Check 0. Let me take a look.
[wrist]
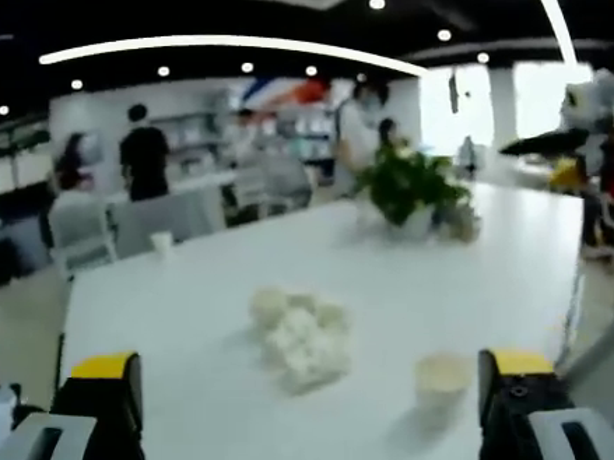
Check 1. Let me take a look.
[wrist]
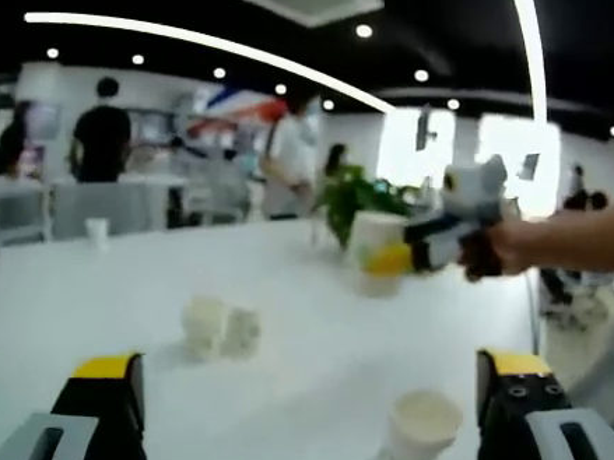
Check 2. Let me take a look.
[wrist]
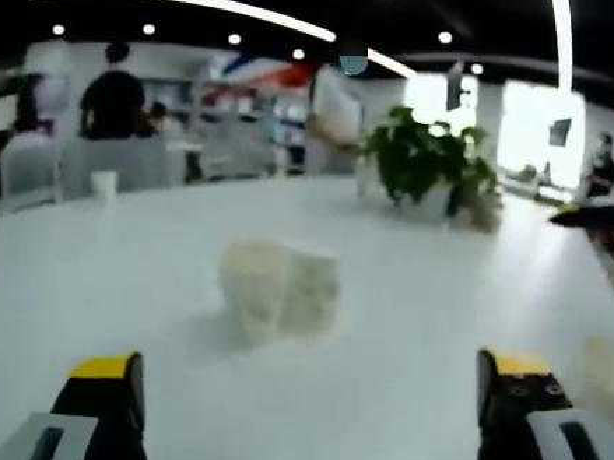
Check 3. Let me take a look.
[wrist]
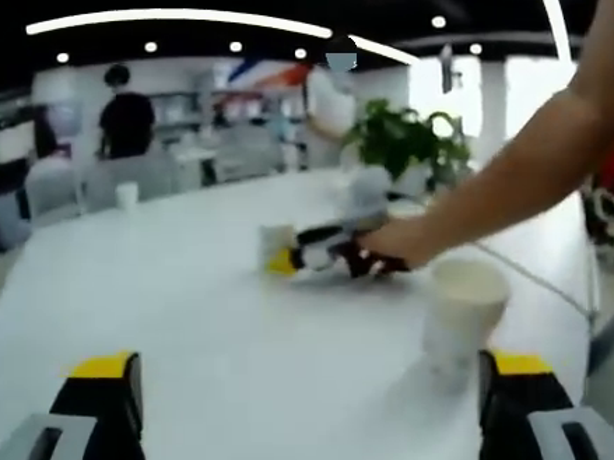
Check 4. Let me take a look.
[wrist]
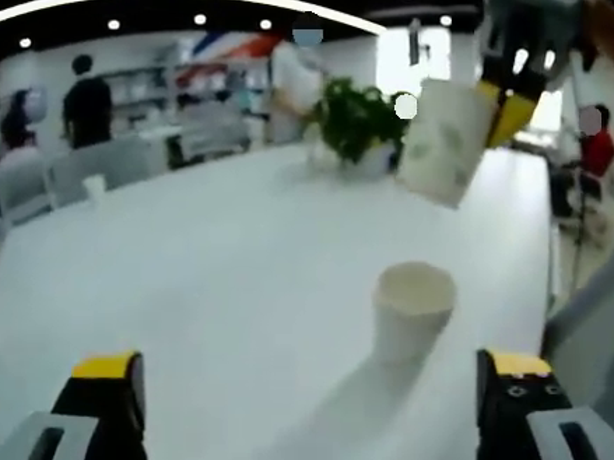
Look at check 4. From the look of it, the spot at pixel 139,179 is 1.16 meters from the camera.
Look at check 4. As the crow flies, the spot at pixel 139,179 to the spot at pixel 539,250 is 1.42 meters.
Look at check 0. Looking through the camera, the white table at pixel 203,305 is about 0.66 meters away.
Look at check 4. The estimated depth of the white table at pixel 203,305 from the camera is 0.38 meters.
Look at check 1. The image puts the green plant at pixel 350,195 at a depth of 0.85 meters.
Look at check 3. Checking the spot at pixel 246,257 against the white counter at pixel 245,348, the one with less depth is the white counter at pixel 245,348.
